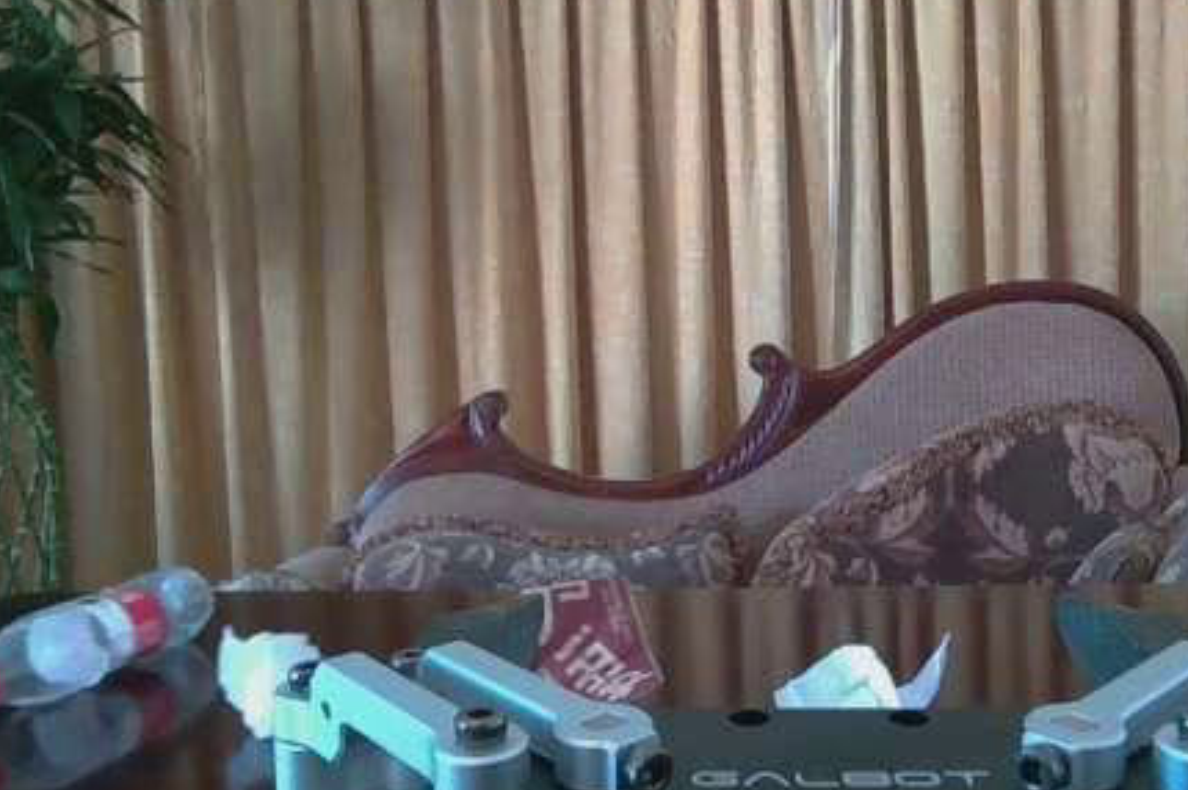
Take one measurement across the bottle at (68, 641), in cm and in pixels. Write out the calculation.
Actual size ≈ 5.9 cm
Edges: (54, 606), (87, 685)
Apparent size = √((87 - 54)² + (685 - 606)²) = 86 px
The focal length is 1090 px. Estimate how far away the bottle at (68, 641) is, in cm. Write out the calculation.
Depth = focal length · actual size / apparent size = 1090 · 5.9 / 86 = 74.8 cm
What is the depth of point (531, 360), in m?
2.741
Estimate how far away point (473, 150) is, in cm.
270.7
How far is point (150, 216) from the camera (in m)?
2.756
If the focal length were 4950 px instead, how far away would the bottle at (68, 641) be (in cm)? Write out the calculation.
Depth = focal length · actual size / apparent size = 4950 · 5.9 / 86 = 339.6 cm
